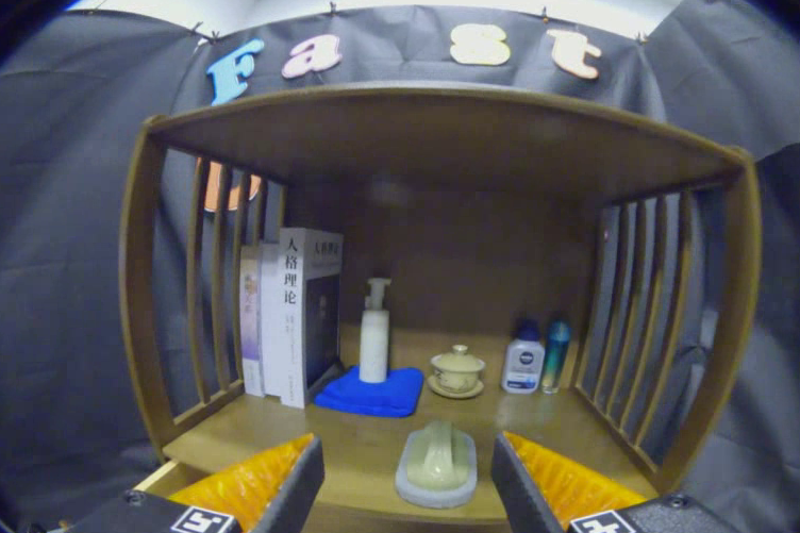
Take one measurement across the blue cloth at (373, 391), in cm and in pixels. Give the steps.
True size ≈ 14.0 cm
Opposite edges: (323, 389), (421, 393)
Size in the image = √((421 - 323)² + (393 - 389)²) = 98 px
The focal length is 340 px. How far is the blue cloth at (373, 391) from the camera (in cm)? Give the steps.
Depth = focal length × true size / size in the image = 340 × 14.0 / 98 = 48.6 cm
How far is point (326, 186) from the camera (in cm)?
53.8
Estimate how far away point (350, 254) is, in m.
0.559
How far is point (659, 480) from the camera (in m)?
0.235
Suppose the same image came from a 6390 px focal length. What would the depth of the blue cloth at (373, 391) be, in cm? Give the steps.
Depth = focal length × true size / size in the image = 6390 × 14.0 / 98 = 912.9 cm
